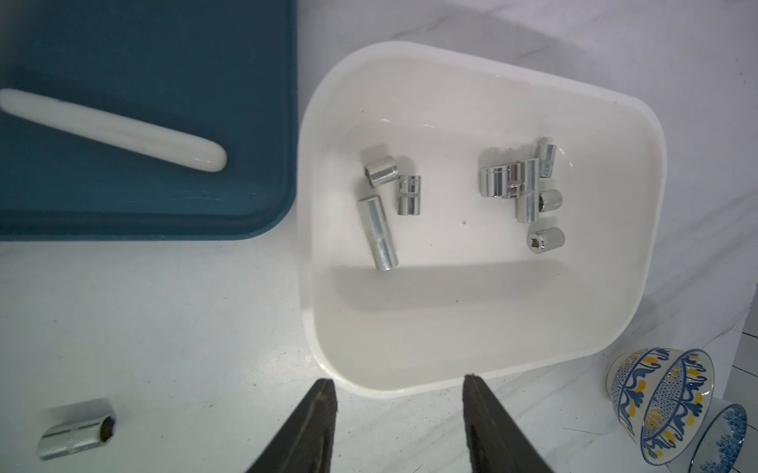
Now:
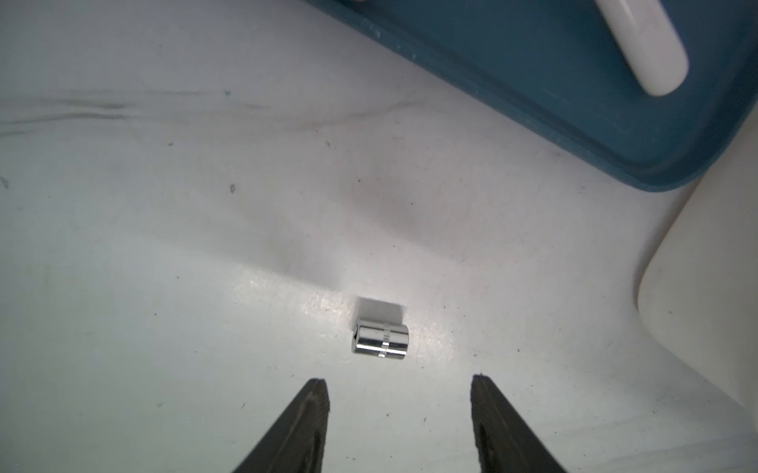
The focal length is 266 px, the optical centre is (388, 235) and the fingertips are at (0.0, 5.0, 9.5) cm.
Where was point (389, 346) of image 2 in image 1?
[77, 441]
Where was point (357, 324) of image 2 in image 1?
[43, 435]
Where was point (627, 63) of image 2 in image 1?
[169, 162]
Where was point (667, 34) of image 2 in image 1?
[170, 141]
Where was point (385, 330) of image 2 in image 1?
[71, 430]
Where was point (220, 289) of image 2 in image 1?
out of view
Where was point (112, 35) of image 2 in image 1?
out of view
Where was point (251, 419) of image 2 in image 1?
out of view
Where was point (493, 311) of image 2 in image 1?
[202, 366]
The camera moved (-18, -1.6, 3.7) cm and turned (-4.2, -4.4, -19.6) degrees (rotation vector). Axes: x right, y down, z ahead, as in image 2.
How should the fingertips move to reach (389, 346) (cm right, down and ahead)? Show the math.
In image 1: (77, 441)
Lens distortion: small
Corrected for the turn = (77, 441) rotated by (4.2, 4.4, 19.6) degrees = (90, 299)
Shift in x = 90 - 389 = -299 px
Pixels from centre = 90 - 388 = -298 px
Depth = (focal length × move right - pixels from centre × move ahead) / shift = (266 × (-18) - (-298) × 3.7) / (-299) = (-4788 - (-1102.6)) / (-299) = -3685.4 / (-299) = 12.3 cm
Right of the camera ≈ 0.1 cm
Down from the camera ≈ 4.8 cm
From the fingertips = (right, down, depth) - fingertips = (0.1, 4.8, 12.3) - (0.0, 5.0, 9.5) = (0.1, -0.2, 2.8) cm
Between the fingers? no
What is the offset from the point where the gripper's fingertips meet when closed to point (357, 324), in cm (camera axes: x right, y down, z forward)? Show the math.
In image 1: (43, 435)
Lens distortion: small
Corrected for the turn = (43, 435) rotated by (4.2, 4.4, 19.6) degrees = (66, 284)
Shift in x = 66 - 357 = -291 px
Pixels from centre = 66 - 388 = -322 px
Depth = (focal length × move right - pixels from centre × move ahead) / shift = (266 × (-18) - (-322) × 3.7) / (-291) = (-4788 - (-1191.4)) / (-291) = -3596.6 / (-291) = 12.4 cm
Right of the camera ≈ -1.4 cm
Down from the camera ≈ 3.9 cm
From the fingertips = (right, down, depth) - fingertips = (-1.4, 3.9, 12.4) - (0.0, 5.0, 9.5) = (-1.4, -1.1, 2.9) cm
Between the fingers? no
